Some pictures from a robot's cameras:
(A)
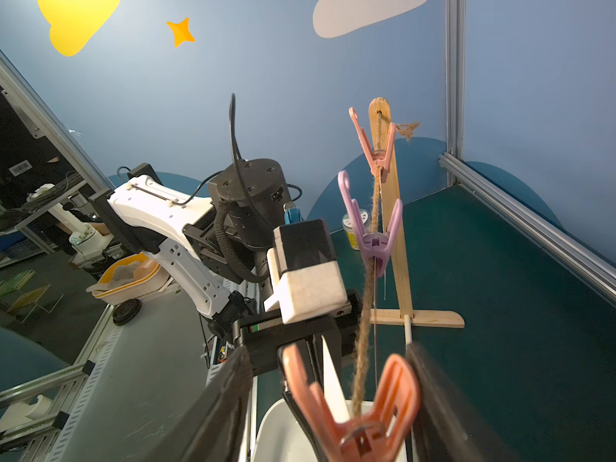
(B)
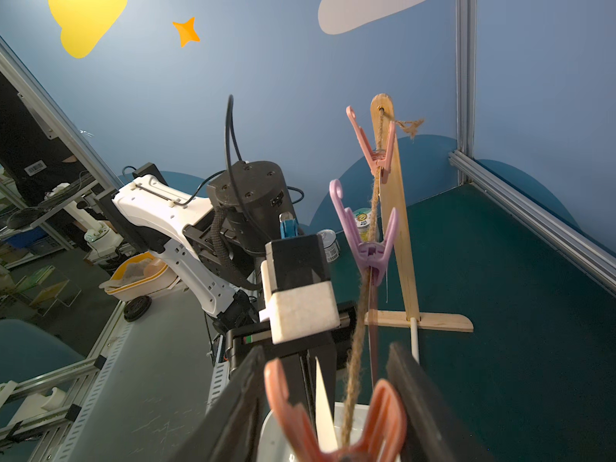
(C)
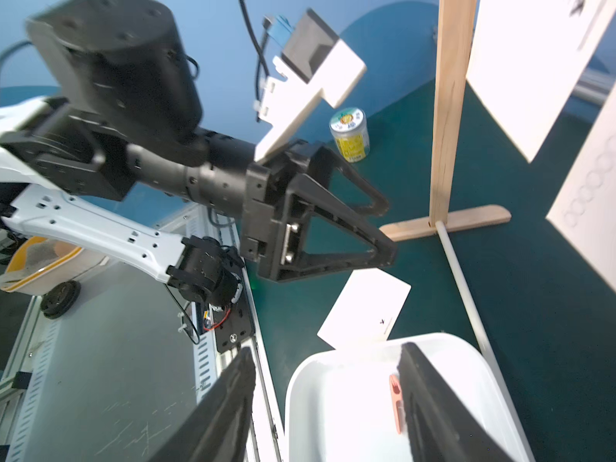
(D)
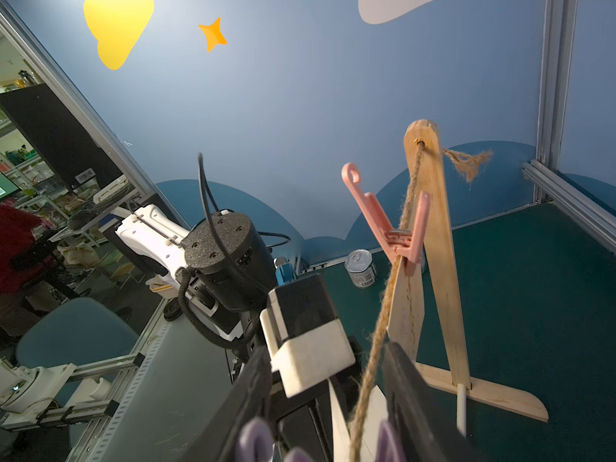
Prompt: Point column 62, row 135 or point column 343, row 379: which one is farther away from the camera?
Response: I'd go with point column 62, row 135.

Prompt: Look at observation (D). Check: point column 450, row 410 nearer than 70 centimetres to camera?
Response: Yes.

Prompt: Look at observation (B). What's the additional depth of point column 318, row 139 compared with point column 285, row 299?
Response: Roughly 61.1 centimetres farther from the camera.

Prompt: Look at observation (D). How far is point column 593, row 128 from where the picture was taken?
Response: Around 46.5 centimetres.

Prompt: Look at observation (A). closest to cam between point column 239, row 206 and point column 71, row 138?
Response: Point column 239, row 206, it seems.

